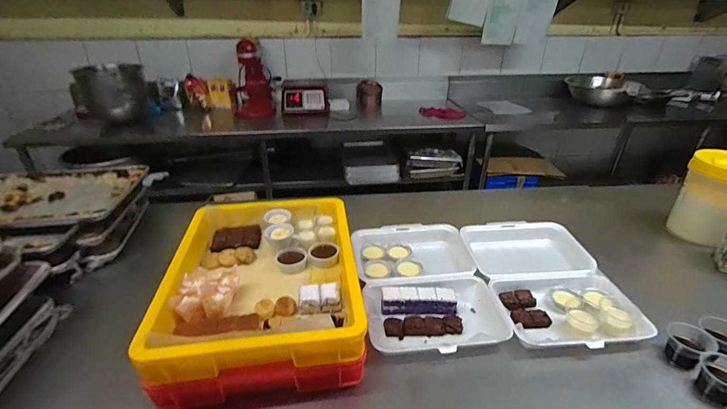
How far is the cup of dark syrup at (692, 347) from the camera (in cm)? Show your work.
Edge pixels: (664, 345), (717, 345)
Actual size ~ 9.9 cm
Apparent size = 717 - 664 = 53 px
Focal length ~ 370 px
Depth = focal length * actual size / apparent size = 370 * 9.9 / 53 = 69.1 cm
